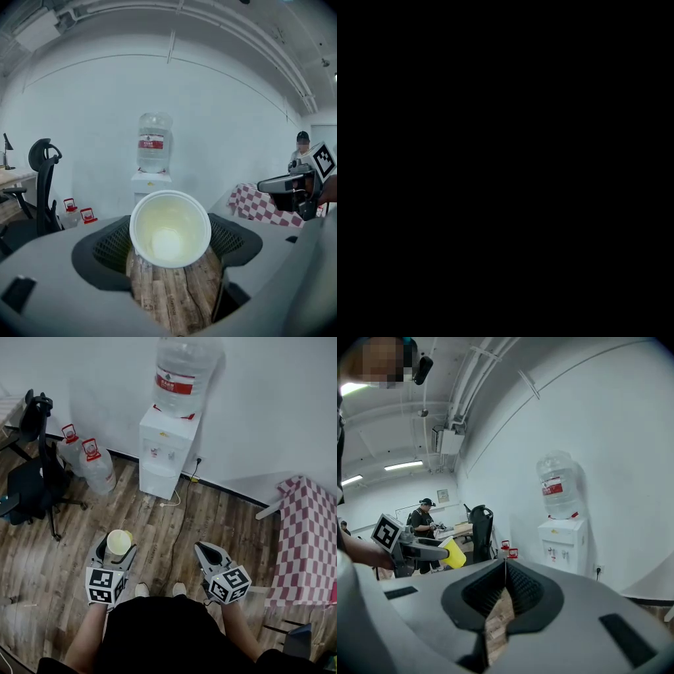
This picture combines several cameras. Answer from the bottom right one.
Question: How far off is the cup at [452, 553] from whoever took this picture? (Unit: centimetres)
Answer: The depth is 23.0 cm.

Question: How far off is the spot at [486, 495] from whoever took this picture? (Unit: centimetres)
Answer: The depth is 187.1 cm.

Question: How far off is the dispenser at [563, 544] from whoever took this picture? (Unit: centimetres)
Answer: The depth is 56.2 cm.

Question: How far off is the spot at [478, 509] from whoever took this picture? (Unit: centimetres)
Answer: The depth is 94.5 cm.

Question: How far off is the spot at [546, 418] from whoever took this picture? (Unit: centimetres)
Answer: The depth is 69.8 cm.

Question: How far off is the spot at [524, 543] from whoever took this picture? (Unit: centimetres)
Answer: The depth is 126.8 cm.

